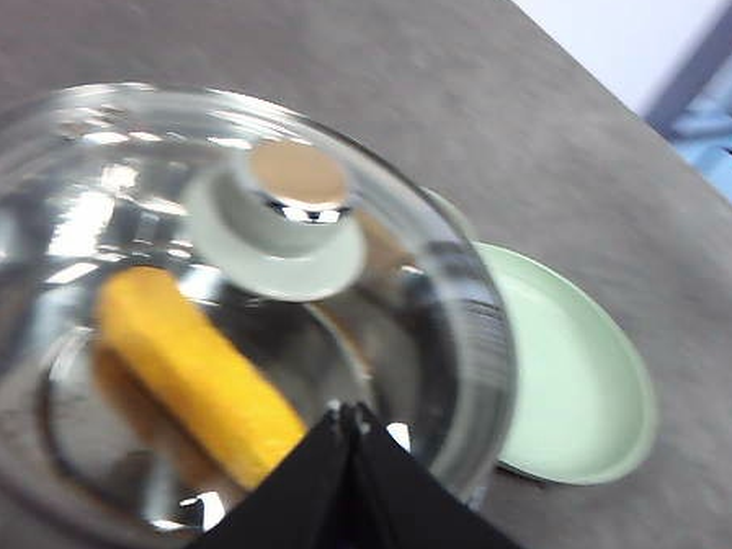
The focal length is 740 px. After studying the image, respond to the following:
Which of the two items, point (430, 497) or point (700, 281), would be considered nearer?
point (430, 497)

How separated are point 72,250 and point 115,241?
0.022 metres

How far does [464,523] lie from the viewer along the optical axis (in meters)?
0.089

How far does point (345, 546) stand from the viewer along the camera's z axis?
116 millimetres

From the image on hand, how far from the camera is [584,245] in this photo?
0.686 meters

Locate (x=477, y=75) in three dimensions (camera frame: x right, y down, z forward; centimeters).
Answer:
(12.7, -22.6, 85.0)

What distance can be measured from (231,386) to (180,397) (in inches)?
0.85

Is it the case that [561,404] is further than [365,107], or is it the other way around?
[365,107]

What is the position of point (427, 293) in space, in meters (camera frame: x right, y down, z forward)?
(0.029, 0.009, 0.355)

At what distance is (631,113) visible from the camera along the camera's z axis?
94.4 cm

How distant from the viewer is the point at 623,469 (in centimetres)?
46.9

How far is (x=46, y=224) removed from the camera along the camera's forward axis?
12.52 inches

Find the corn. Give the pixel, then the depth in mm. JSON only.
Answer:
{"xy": [198, 373], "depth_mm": 291}

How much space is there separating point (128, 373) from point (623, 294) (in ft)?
1.548

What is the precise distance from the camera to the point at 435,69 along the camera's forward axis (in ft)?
2.695

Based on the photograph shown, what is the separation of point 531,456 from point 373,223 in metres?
0.206

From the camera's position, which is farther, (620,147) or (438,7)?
(438,7)

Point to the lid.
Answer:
(208,286)

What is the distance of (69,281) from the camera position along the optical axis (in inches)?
12.91
